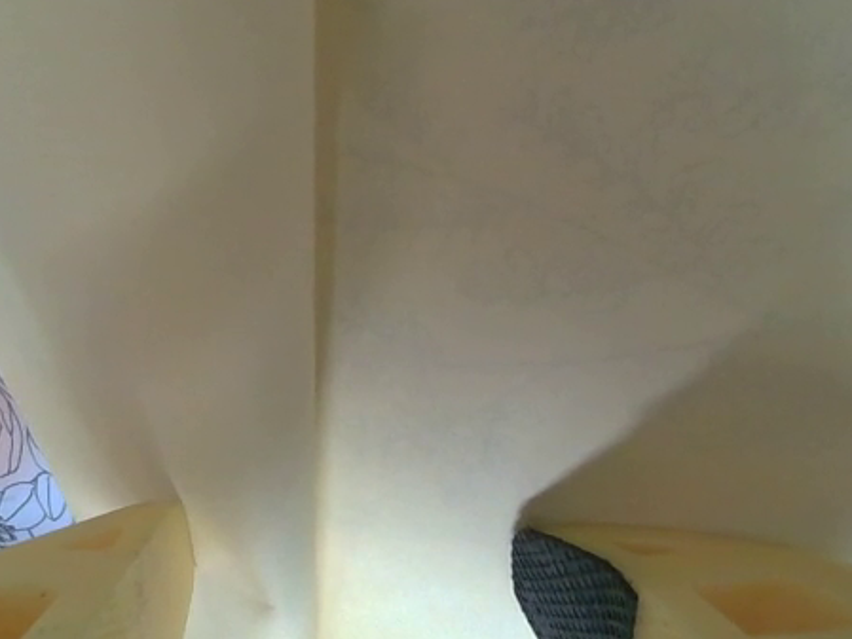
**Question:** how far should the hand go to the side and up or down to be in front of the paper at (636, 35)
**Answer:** 19 millimeters to the right and 63 millimeters up, roughly.

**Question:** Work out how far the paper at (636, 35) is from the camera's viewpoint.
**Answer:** The depth is 56 millimeters.

